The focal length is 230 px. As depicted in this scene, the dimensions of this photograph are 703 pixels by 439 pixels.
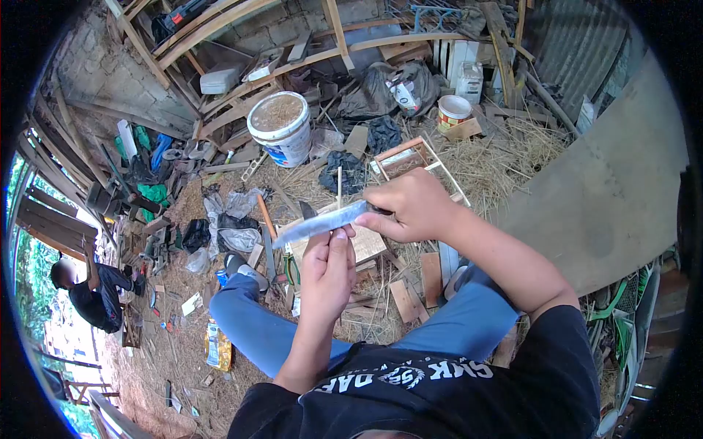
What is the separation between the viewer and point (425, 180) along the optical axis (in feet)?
0.910

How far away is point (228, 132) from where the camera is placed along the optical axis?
1.352m

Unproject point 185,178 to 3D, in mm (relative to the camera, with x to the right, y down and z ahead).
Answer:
(-1242, -325, 1306)

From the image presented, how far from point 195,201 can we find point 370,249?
45.86 inches

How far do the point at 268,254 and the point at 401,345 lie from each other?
2.623 feet

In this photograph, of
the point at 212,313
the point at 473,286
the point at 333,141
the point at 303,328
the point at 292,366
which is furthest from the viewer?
the point at 333,141

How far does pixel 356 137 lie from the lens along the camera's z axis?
115.3cm

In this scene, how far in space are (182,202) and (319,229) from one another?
1.412m

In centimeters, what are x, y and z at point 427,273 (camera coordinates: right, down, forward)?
(31.7, 21.6, 90.4)

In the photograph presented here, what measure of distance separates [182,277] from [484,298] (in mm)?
1534

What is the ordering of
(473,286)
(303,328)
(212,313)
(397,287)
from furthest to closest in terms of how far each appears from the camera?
(397,287), (212,313), (473,286), (303,328)

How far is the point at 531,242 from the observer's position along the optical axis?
2.140ft

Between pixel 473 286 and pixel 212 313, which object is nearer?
pixel 473 286

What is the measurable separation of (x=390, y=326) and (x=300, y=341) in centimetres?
67.7

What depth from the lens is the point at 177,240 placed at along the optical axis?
1.044m

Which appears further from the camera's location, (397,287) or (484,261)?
(397,287)

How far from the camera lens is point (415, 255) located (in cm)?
93.7

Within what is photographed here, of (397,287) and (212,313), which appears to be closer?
(212,313)

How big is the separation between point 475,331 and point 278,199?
3.513ft

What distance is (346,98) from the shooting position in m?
1.224

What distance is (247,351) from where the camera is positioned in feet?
1.511

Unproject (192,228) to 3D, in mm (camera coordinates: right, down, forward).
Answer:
(-924, 30, 1056)

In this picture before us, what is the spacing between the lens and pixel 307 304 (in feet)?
0.831
